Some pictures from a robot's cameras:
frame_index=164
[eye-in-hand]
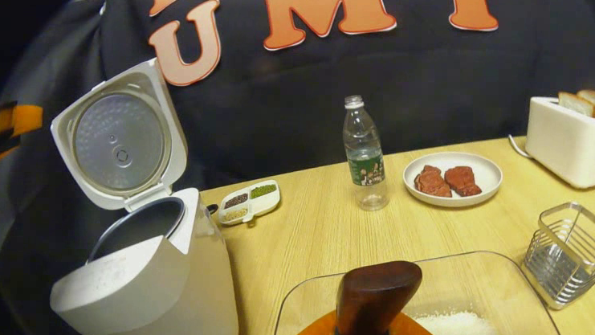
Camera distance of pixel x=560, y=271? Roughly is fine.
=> 144 mm or so.
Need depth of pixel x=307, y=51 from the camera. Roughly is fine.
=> It's about 652 mm away.
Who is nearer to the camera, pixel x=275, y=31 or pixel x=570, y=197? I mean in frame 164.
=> Pixel x=570, y=197 is the nearer one.
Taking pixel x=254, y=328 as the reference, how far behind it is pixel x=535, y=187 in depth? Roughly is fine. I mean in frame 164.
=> It's 54 mm deeper.
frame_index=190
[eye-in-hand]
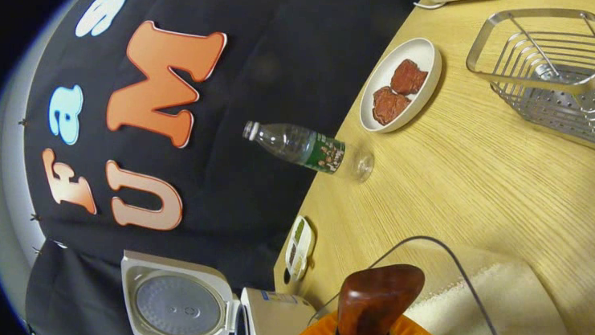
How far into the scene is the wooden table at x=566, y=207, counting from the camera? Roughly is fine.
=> Depth: 112 mm.
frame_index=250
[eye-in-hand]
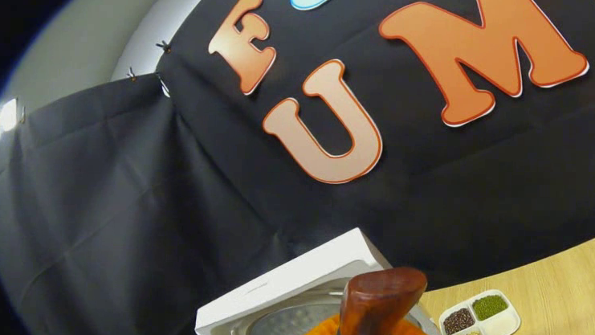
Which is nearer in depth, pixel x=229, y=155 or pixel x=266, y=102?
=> Pixel x=266, y=102 is in front.
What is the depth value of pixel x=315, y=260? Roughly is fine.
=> About 195 mm.
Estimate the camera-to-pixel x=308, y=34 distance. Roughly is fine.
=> 565 mm or so.
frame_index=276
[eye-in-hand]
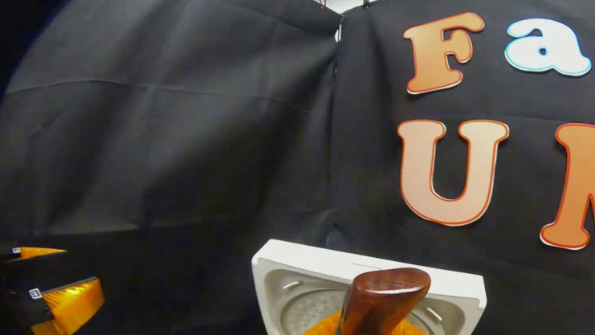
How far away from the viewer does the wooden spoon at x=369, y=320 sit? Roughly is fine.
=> Looks like 73 mm.
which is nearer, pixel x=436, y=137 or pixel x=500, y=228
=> Pixel x=500, y=228 is closer.
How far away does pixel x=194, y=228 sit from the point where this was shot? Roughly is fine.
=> About 635 mm from the camera.
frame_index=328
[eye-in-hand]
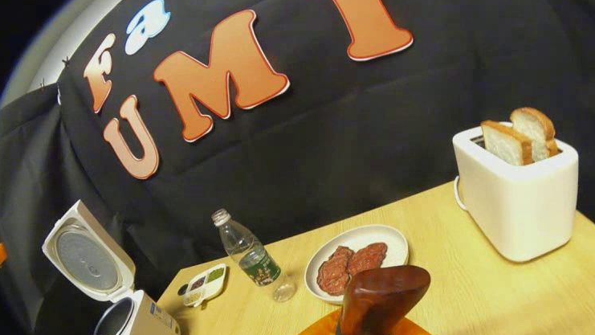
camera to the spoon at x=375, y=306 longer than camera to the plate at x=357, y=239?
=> Nope
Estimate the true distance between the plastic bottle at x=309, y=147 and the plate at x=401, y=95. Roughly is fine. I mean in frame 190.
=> The distance is about 181 mm.
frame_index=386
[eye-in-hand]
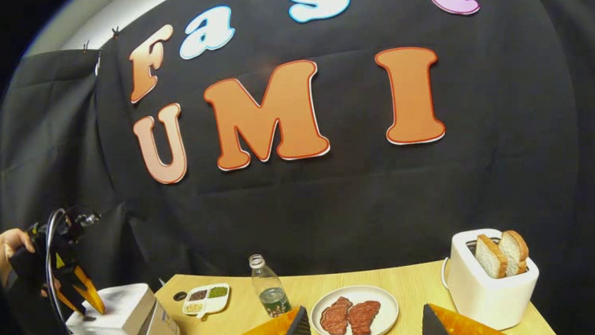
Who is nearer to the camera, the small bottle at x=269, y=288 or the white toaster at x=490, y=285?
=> That would be the white toaster.
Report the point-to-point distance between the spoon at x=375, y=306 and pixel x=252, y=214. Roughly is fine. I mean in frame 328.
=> Roughly 749 mm in a straight line.
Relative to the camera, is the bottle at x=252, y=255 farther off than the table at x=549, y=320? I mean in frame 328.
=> Yep
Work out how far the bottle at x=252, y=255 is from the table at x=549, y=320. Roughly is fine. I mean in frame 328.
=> approx 459 mm
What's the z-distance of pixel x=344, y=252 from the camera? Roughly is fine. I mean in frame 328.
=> It's 469 mm away.
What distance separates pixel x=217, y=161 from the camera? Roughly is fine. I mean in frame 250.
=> 985 mm or so.
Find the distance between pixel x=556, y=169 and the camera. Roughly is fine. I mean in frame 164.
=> Close to 319 mm.
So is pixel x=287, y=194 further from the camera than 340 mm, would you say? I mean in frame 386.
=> Yep
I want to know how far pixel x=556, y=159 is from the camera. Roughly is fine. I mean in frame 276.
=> 343 mm.
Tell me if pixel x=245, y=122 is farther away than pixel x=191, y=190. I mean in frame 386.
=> Nope
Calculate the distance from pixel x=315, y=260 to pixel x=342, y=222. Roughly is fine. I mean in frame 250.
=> Roughly 599 mm in a straight line.
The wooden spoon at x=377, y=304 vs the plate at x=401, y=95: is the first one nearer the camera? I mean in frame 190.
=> Yep
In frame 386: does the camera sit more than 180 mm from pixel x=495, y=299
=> Yep
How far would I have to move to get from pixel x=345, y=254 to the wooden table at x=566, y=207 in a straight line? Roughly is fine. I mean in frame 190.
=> roughly 365 mm
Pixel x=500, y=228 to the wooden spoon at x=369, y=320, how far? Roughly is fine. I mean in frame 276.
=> They're about 584 mm apart.
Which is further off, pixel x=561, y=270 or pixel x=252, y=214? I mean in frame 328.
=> Pixel x=252, y=214 is the more distant one.
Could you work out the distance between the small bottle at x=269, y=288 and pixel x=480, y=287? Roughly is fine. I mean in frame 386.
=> About 404 mm.
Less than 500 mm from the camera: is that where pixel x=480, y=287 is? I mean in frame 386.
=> Yep
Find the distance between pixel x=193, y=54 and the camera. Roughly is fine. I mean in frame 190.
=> About 581 mm from the camera.
